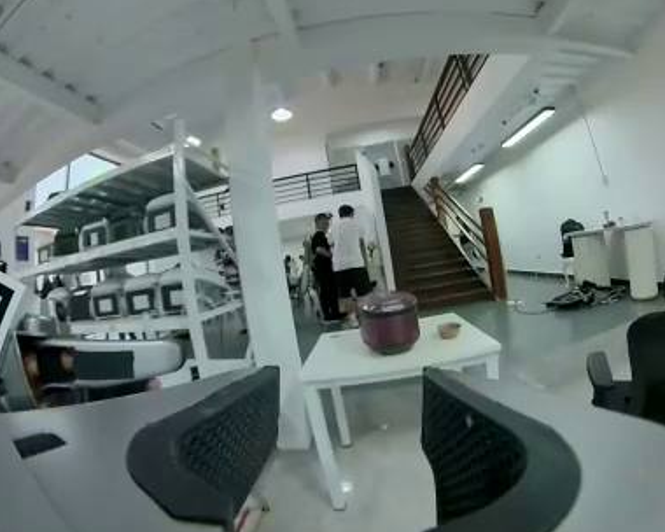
Estimate the camera's range to point (x=279, y=307).
A. 0.72 meters
B. 1.66 meters
C. 0.48 meters
D. 1.09 meters
B. 1.66 meters
Estimate the camera's range to point (x=137, y=76).
A. 0.79 meters
B. 1.57 meters
C. 6.27 meters
D. 3.14 meters
B. 1.57 meters
Estimate the camera's range to point (x=564, y=324).
A. 3.91 meters
B. 1.90 meters
B. 1.90 meters
Estimate the camera's range to point (x=527, y=153).
A. 3.53 meters
B. 7.33 meters
C. 1.70 meters
A. 3.53 meters
Estimate the camera's range to point (x=410, y=459).
A. 0.42 meters
B. 0.75 meters
C. 1.34 meters
C. 1.34 meters
